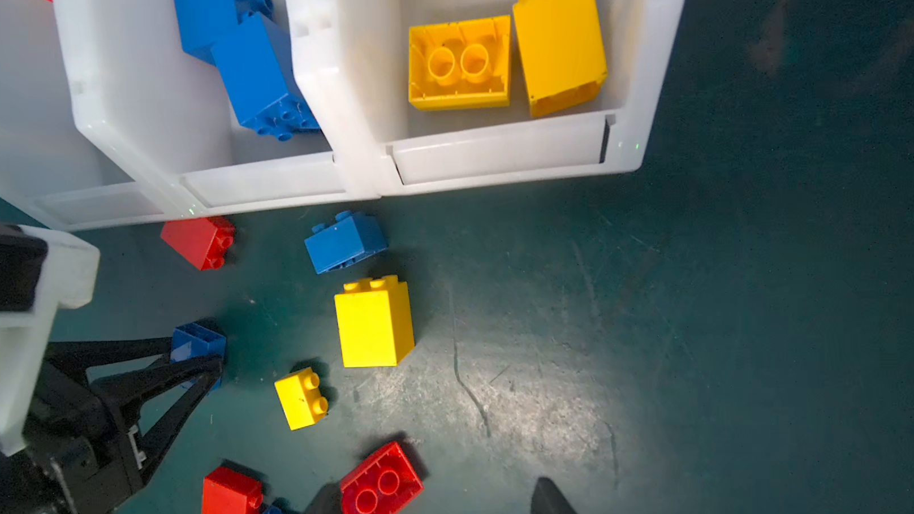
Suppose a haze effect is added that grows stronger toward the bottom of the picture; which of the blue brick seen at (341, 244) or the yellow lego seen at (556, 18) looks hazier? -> the blue brick
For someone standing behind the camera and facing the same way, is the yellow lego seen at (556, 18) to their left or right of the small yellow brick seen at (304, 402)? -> right
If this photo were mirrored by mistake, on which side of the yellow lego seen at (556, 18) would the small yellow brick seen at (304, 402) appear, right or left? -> right
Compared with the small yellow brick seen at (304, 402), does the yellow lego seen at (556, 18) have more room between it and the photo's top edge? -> no
